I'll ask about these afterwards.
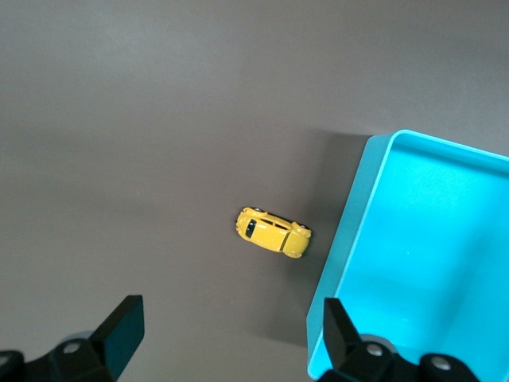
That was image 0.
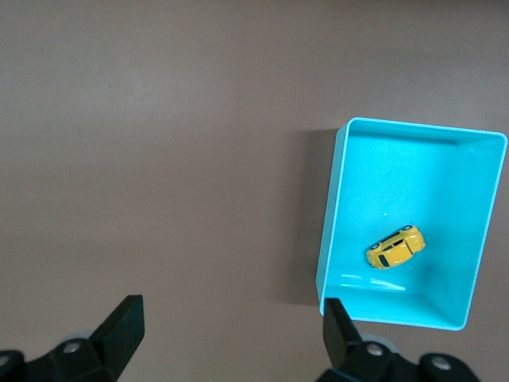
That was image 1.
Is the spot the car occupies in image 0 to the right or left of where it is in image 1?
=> left
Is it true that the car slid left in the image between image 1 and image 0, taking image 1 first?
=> yes
